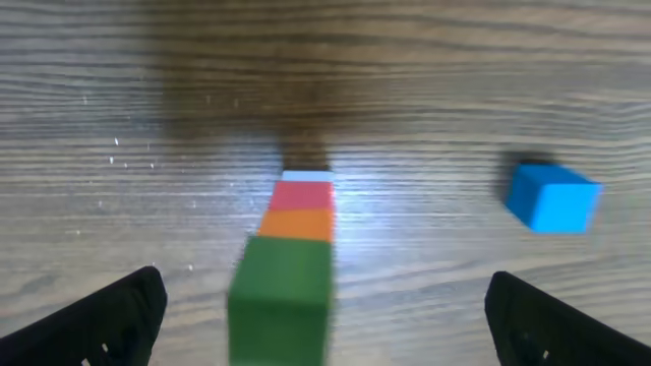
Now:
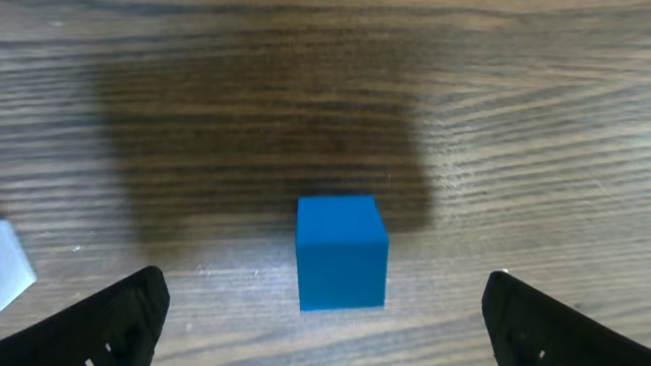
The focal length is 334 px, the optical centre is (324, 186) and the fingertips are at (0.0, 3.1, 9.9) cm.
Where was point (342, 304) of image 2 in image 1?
[562, 228]
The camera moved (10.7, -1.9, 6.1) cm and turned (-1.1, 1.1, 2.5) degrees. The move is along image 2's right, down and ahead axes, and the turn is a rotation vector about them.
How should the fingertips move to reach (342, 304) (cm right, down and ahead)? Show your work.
Same point in image 1: (562, 228)
Lens distortion: small
With the camera's turn undone = (562, 228) rotated by (1.1, -1.1, -2.5) degrees = (553, 211)
Parallax in x = 553 − 342 = 211 px
Pixels from centre = 553 − 324 = 229 px
Depth = (focal length × move right − pixels from centre × move ahead) / parallax = (334 × 10.7 − 229 × 6.1) / 211 = (3573.8 − 1396.9) / 211 = 2176.9 / 211 = 10.3 cm
Right of the camera = (x − centre x) × depth / focal length = (342 − 324) × 10.3 / 334 = 0.6 cm
Down from the camera = (y − centre y) × depth / focal length = (304 − 186) × 10.3 / 334 = 3.6 cm
Offset = (right, down, depth) − fingertips = (0.6, 3.6, 10.3) − (0.0, 3.1, 9.9) = (0.6, 0.5, 0.4) cm
Between the fingers? yes
